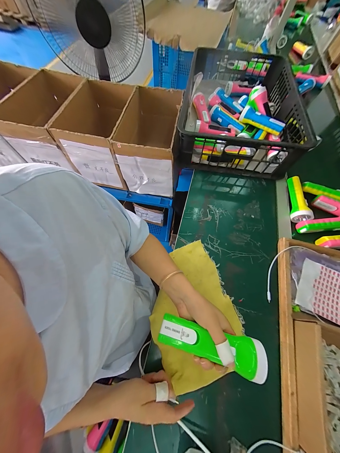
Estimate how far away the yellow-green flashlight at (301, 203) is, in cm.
47.8
